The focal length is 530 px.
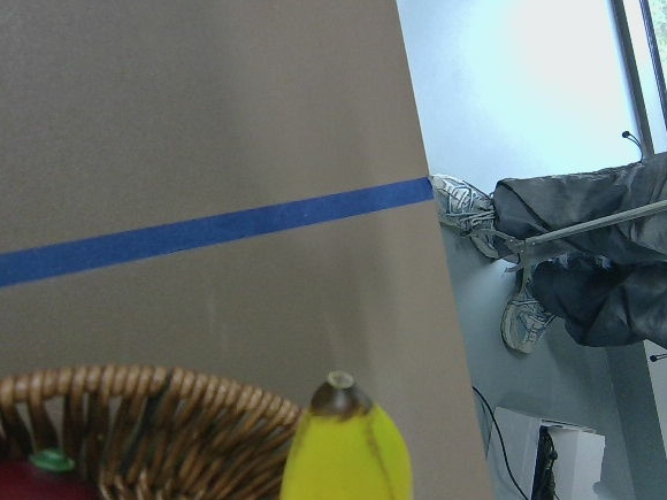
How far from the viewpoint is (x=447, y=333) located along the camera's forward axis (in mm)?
231

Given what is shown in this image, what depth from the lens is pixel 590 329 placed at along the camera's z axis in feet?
3.76

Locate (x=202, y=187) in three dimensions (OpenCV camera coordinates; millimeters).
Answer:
(-47, -22, 189)

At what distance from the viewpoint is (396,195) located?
223 millimetres

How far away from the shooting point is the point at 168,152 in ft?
0.60

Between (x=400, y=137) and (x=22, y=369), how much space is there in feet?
0.54

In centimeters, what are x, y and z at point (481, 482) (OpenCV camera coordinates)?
(6.5, 10.2, 23.5)

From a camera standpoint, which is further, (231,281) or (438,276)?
(438,276)

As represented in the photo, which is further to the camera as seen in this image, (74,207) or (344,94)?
(344,94)

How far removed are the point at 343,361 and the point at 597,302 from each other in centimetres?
107.0

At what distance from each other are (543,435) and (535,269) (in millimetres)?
373

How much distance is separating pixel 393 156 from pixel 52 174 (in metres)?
0.13

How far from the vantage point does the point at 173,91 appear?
18.6cm

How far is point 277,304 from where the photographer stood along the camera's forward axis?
19.9 cm

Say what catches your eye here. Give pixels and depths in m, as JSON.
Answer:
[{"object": "wicker basket", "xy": [129, 399], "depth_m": 0.141}, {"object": "dark red apple", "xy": [13, 495], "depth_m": 0.120}]

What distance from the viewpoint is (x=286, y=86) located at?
20.4cm

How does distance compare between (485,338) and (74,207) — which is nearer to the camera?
(74,207)

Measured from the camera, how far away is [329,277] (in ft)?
0.68
